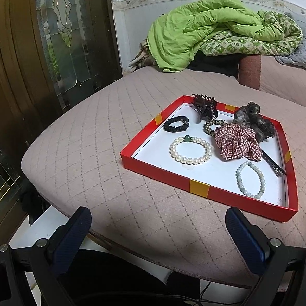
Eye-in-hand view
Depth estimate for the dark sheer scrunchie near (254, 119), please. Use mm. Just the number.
262

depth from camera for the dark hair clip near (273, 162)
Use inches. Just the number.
8.6

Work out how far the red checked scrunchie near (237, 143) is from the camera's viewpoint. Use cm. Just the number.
22.5

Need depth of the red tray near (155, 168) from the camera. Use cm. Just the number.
20.9

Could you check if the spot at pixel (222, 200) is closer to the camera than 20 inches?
yep

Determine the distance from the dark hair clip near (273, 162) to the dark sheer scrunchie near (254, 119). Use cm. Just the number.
9.3

